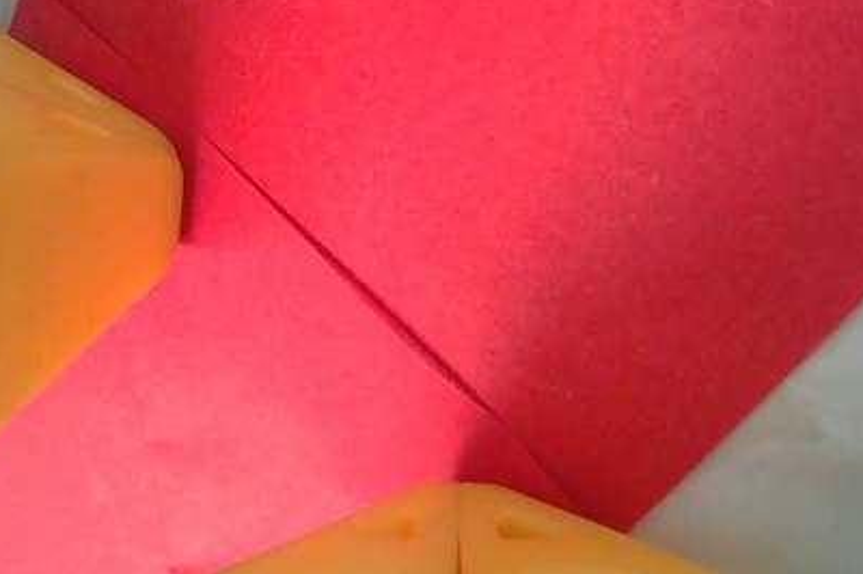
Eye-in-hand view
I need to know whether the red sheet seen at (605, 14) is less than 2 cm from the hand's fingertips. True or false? false
